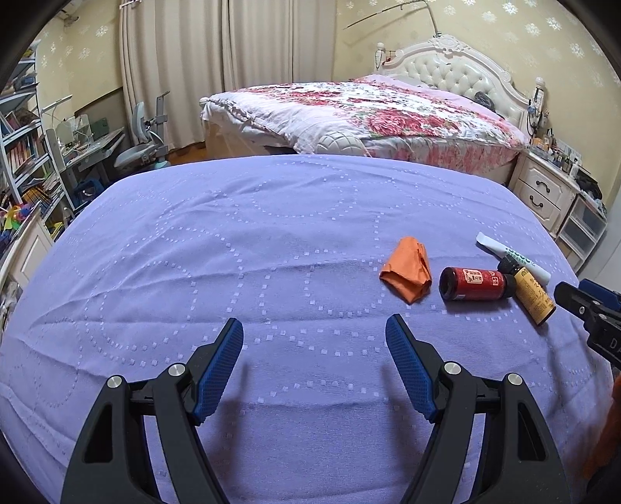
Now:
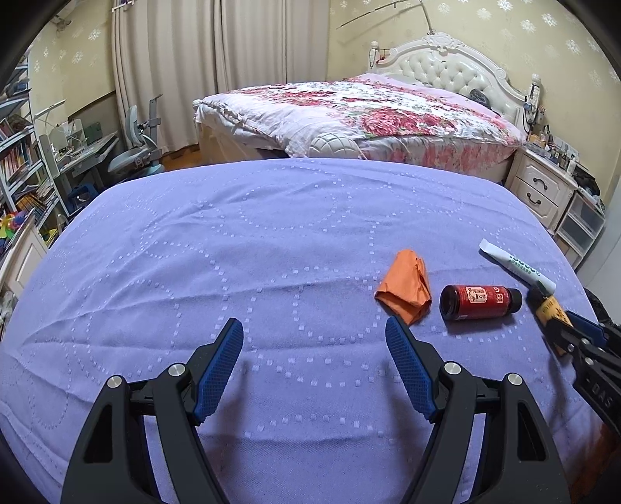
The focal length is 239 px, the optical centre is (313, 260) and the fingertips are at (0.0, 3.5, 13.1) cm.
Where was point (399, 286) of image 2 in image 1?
[402, 267]
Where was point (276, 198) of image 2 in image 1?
[286, 190]
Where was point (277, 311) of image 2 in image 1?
[290, 287]
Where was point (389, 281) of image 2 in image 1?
[392, 263]
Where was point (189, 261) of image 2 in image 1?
[206, 243]
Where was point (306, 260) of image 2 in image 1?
[315, 244]
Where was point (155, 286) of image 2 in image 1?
[172, 267]
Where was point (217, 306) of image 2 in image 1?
[233, 283]
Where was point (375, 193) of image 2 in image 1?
[380, 187]
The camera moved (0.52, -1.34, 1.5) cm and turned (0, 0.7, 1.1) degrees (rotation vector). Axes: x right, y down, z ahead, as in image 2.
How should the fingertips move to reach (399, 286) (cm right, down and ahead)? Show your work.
Same point in image 1: (402, 267)
Lens distortion: small
With the camera's turn undone = (402, 267) rotated by (0, -0.7, -1.1) degrees = (399, 265)
Parallax in y = 265 - 286 = -21 px
Pixels from centre = 265 - 260 = 5 px
Depth = (focal length * move down - pixels from centre * move ahead) / parallax = (239 * (-1.34) - 5 * 1.5) / (-21) = (-320.26 - 7.5) / (-21) = -327.76 / (-21) = 15.6 cm
Right of the camera ≈ 5.9 cm
Down from the camera ≈ 1.8 cm
From the fingertips = (right, down, depth) - fingertips = (5.9, 1.8, 15.6) - (0.0, 3.5, 13.1) = (5.9, -1.7, 2.5) cm
If I closed now, would that point be between the fingertips? no
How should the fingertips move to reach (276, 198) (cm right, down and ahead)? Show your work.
Same point in image 1: (286, 190)
Lens distortion: small
With the camera's turn undone = (286, 190) rotated by (0, -0.7, -1.1) degrees = (282, 190)
Parallax in y = 190 - 198 = -8 px, too small to triangulate
Depth by eye ≈ 24.3 cm
Right of the camera ≈ -3.9 cm
Down from the camera ≈ -6.5 cm
From the fingertips = (right, down, depth) - fingertips = (-3.9, -6.5, 24.3) - (0.0, 3.5, 13.1) = (-3.9, -10.0, 11.2) cm
If I closed now, would that point be between the fingertips? no
